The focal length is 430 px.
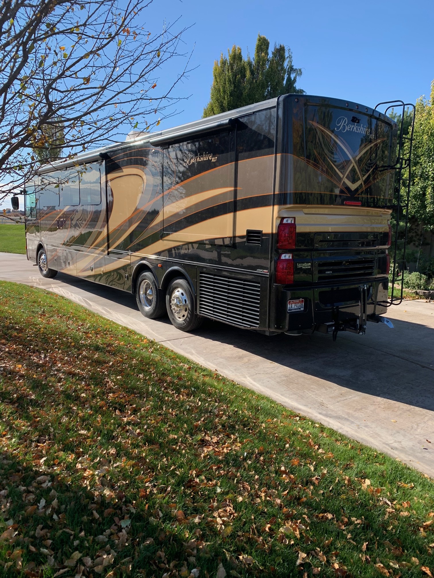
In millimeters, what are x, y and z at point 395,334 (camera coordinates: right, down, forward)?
(3234, 821, 7895)

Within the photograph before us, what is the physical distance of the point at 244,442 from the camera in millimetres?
3762

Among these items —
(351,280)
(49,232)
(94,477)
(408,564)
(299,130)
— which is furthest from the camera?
(49,232)

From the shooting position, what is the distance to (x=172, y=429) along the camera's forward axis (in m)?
3.87

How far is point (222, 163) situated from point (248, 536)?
4844 millimetres

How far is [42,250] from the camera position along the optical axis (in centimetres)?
1368

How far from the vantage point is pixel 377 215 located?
656cm

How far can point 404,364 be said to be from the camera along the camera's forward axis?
6.29 meters

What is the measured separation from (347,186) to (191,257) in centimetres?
261

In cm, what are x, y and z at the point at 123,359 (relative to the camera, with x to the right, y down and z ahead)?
(-121, 91, 562)

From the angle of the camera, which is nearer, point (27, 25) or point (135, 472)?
point (135, 472)

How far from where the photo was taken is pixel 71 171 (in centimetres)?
1062

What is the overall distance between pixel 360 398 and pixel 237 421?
1.78 meters

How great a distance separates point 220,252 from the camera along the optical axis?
20.9 ft

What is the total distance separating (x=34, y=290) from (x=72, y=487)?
8630 mm

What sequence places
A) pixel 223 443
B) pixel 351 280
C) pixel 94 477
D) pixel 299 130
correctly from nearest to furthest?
1. pixel 94 477
2. pixel 223 443
3. pixel 299 130
4. pixel 351 280

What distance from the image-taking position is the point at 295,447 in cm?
380

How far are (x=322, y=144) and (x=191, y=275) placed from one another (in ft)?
9.34

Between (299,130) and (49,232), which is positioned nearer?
(299,130)

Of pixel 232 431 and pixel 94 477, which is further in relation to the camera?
pixel 232 431

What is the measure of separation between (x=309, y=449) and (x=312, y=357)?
2.85 metres

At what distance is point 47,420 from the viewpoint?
3.76 metres

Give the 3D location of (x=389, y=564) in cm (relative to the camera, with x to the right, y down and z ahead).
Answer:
(103, 164, 259)
